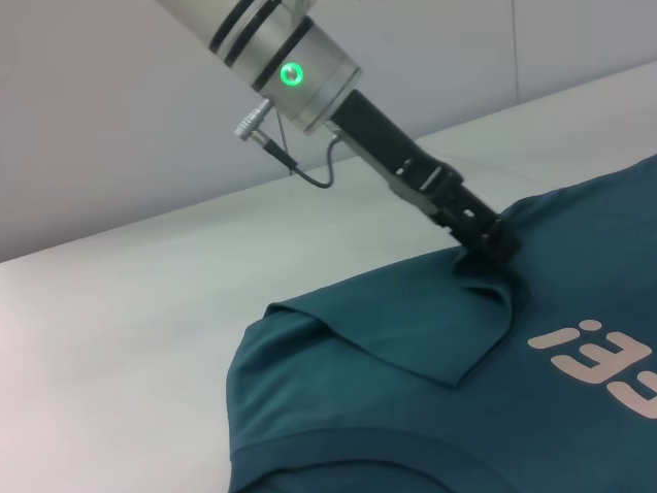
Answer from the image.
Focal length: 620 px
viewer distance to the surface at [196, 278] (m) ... 0.62
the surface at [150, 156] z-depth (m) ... 0.83
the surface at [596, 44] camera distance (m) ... 1.02
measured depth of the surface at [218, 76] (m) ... 0.83
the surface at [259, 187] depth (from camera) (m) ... 0.86
